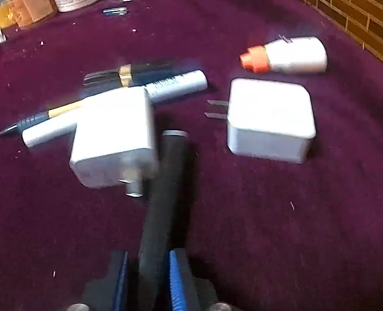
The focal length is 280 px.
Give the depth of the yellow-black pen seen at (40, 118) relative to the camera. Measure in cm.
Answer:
Around 19.4 cm
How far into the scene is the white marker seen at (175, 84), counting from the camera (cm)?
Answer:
Around 19.3 cm
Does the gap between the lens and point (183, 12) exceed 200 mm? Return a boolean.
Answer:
True
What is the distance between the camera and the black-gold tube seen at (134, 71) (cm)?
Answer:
Around 20.3 cm
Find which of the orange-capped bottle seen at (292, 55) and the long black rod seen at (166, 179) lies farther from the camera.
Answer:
The orange-capped bottle
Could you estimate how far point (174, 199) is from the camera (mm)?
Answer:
Around 139 mm
